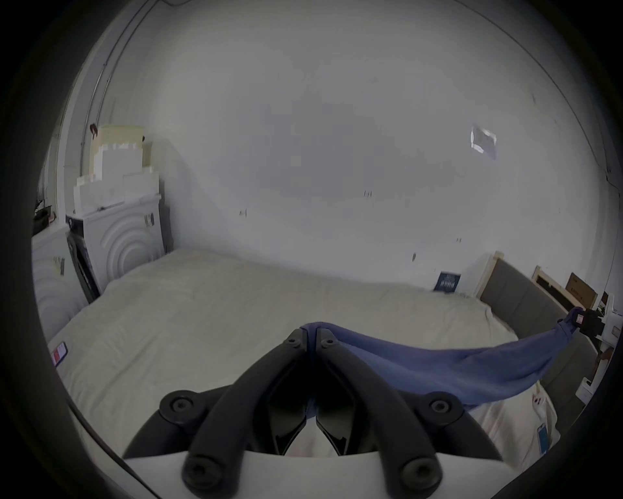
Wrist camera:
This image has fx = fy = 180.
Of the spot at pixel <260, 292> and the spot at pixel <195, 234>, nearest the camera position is the spot at pixel <260, 292>.
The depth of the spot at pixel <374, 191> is 83.8cm.
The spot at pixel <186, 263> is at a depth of 83.1cm.
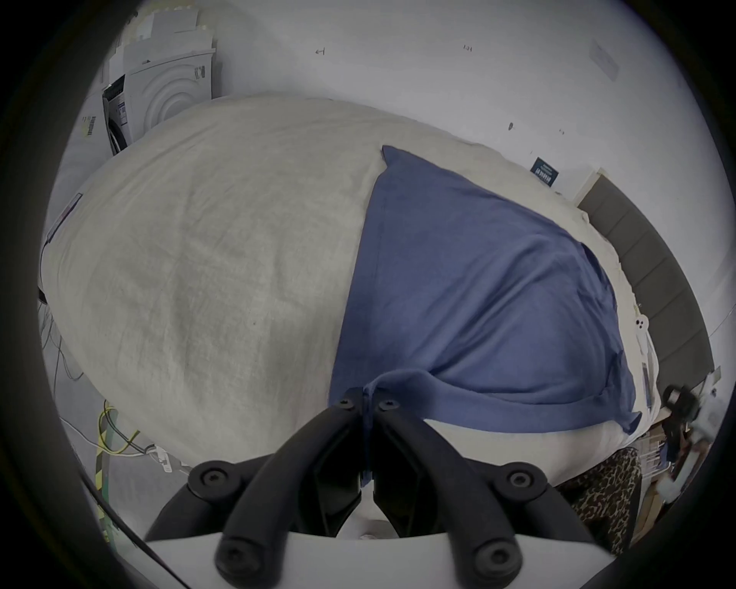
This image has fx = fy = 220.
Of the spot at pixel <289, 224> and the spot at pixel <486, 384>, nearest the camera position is the spot at pixel <486, 384>.
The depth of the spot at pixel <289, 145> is 30.9cm.
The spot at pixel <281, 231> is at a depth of 20.0cm.
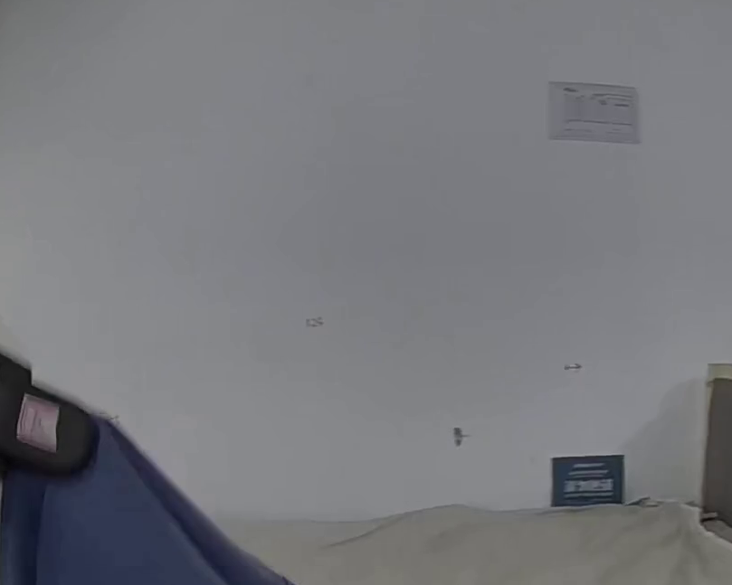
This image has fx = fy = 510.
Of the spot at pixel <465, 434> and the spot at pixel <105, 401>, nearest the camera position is the spot at pixel <465, 434>.
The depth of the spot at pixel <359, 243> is 125.2cm.
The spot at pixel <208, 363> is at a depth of 131.9cm.
